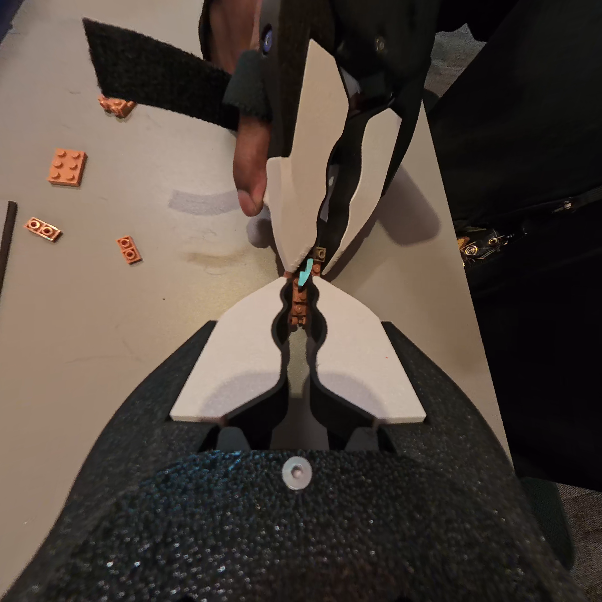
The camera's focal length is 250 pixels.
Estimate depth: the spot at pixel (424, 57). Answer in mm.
Roughly 124 mm
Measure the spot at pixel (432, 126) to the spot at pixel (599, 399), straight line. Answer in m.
Roughly 0.258 m
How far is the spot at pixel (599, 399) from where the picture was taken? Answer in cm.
Roughly 16.5 cm
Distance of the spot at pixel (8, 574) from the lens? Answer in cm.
Roughly 11.3 cm
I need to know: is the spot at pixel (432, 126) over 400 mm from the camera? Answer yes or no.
No
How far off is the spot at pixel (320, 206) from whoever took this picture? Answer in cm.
Roughly 12.2 cm
